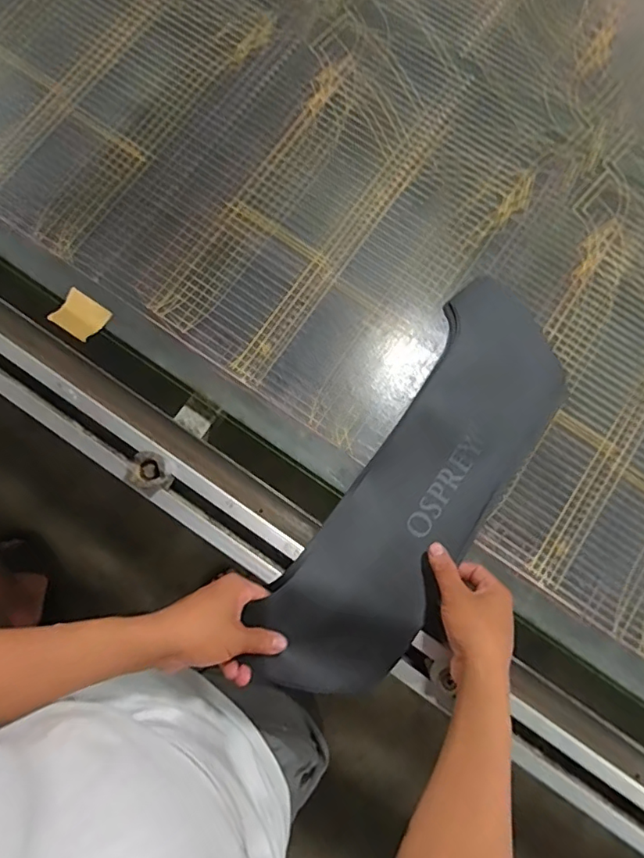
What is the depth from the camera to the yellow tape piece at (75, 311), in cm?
60.6
